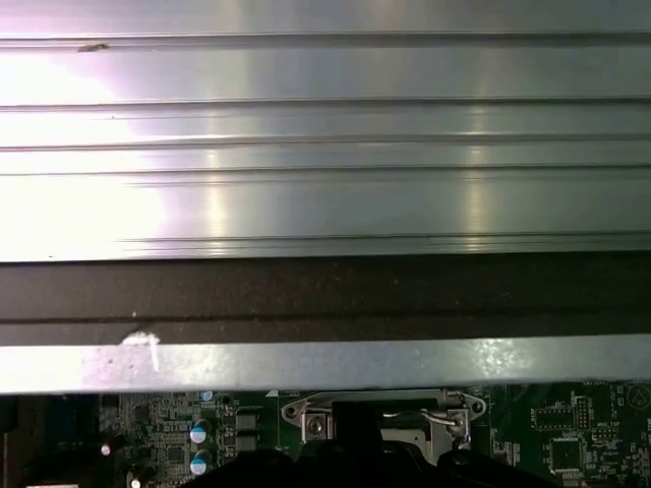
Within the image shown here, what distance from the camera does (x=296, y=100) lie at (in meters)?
0.235

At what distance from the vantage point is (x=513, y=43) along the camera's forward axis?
0.776ft

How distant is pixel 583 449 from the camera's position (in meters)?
0.203

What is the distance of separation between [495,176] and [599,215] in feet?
0.217

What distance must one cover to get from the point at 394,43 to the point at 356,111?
4.6 centimetres

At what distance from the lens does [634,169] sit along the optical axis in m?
0.239

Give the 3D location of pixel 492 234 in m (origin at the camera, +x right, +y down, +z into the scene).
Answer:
(0.099, -0.009, 0.236)

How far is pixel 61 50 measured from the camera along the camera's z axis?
235mm

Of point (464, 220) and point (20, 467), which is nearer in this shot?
point (20, 467)

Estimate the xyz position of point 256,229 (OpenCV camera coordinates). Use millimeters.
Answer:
(-40, -12, 240)

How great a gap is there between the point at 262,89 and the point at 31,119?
138 mm

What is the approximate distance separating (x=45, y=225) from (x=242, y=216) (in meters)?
0.116

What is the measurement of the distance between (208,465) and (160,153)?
0.563ft

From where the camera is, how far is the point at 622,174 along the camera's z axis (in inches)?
9.38

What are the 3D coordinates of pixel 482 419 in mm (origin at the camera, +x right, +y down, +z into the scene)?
(80, 86, 203)

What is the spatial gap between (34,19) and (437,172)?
0.254 metres

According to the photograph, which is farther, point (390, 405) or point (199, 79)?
point (199, 79)

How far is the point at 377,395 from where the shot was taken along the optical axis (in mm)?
201

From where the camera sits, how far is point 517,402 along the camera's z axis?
0.204 m

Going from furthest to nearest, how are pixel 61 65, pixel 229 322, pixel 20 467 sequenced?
pixel 61 65 > pixel 20 467 > pixel 229 322

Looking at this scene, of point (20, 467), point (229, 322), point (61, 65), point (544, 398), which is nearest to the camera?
point (229, 322)

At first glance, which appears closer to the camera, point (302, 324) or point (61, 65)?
point (302, 324)

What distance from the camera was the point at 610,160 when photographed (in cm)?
23.7
